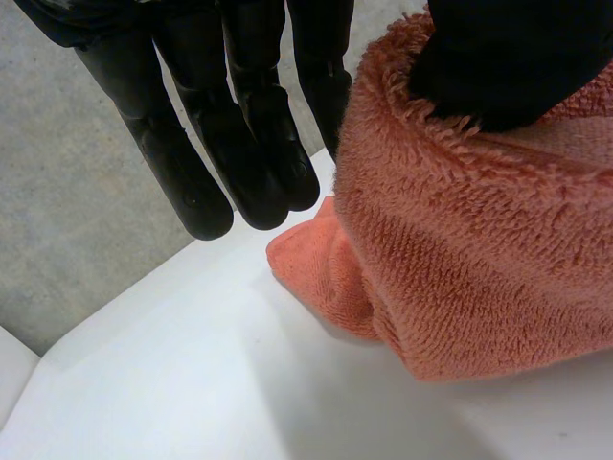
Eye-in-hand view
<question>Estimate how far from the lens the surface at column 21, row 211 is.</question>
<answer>54.8cm.</answer>
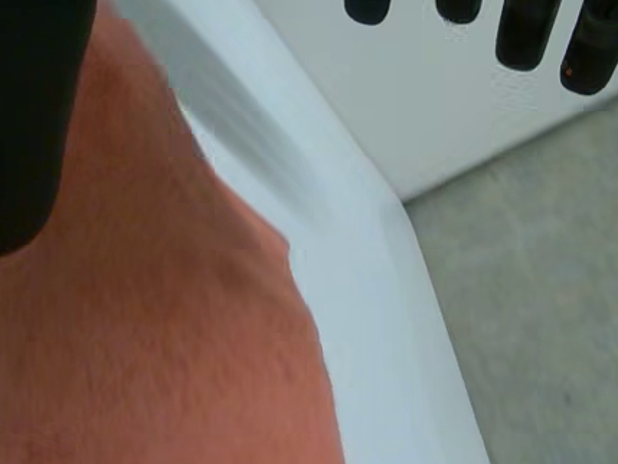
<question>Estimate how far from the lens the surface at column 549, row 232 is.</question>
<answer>69.6cm.</answer>
